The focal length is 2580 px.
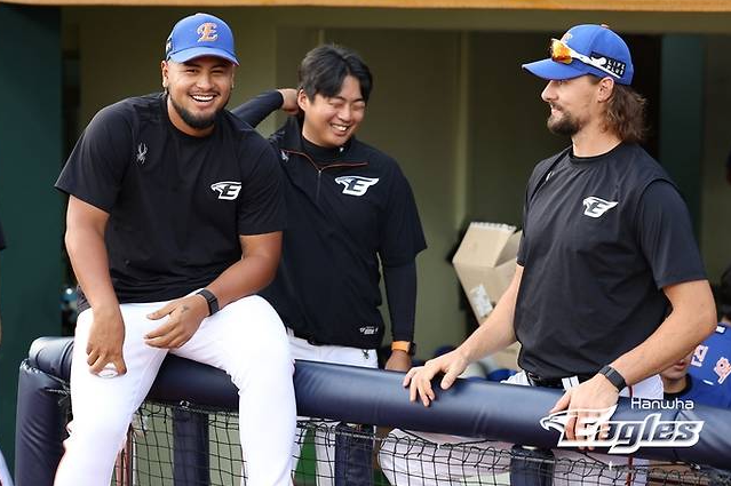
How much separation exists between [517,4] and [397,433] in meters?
2.64

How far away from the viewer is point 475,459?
6285 millimetres

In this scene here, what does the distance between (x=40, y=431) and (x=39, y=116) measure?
378cm

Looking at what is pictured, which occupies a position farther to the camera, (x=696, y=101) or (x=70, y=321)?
(x=696, y=101)

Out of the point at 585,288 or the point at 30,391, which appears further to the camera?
the point at 30,391

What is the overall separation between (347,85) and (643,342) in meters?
2.40

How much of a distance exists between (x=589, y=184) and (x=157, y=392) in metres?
1.39

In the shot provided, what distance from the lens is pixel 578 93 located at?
621 cm

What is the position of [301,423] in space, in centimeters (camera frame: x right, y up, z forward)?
(-17, -47, 666)

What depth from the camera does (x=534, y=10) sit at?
1057cm

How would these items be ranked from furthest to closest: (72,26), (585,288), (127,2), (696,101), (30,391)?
(696,101)
(72,26)
(127,2)
(30,391)
(585,288)

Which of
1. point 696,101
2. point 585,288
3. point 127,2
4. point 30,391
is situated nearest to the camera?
point 585,288

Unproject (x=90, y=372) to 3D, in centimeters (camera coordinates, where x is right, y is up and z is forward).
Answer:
(-68, -32, 642)

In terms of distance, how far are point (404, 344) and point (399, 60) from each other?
5.40 m

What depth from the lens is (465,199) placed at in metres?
14.3

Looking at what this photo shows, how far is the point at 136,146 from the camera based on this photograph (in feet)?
21.7

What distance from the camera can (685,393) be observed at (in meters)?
8.02

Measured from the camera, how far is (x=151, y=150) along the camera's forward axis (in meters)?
6.65

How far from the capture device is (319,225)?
7972 mm

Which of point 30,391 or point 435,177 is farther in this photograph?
point 435,177

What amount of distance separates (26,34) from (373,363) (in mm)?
2992

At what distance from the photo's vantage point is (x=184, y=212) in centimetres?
669

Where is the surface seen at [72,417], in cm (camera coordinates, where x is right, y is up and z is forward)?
(-81, -48, 713)
